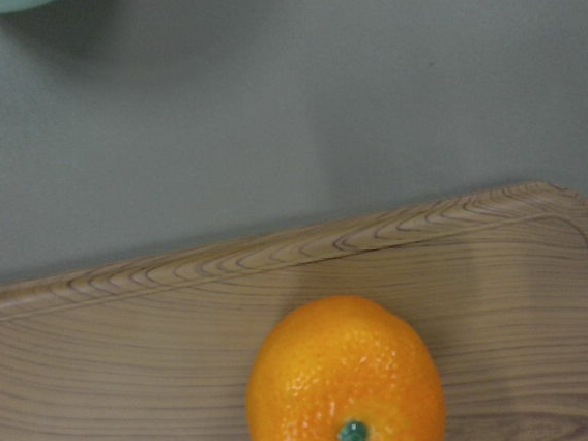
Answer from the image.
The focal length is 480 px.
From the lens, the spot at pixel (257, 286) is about 20.6 cm away.
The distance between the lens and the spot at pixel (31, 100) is 22.0 cm.
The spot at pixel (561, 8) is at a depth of 21.0 cm.
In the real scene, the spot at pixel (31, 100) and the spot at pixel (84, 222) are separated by 6.0 cm, point to point.
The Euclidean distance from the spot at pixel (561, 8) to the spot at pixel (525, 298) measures 12.8 cm.
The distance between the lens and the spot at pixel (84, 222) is 22.0 cm.
